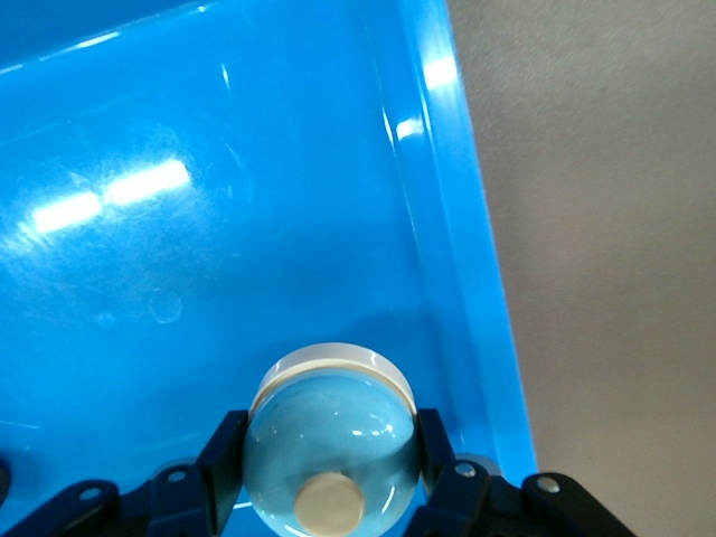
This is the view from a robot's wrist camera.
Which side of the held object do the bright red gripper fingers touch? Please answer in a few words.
The fingers are black, touching both sides.
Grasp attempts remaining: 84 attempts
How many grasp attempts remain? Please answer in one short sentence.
There are 84 attempts remaining.
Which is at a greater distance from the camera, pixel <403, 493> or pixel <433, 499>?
pixel <403, 493>
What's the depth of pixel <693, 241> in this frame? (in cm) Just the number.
17.5
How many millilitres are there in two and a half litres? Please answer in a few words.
2,500 millilitres.
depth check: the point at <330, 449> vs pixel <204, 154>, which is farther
pixel <204, 154>
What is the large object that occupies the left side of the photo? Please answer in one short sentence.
It is a shiny blue tray.
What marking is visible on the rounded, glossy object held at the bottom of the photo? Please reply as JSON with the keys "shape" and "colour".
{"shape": "circle", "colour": "beige"}
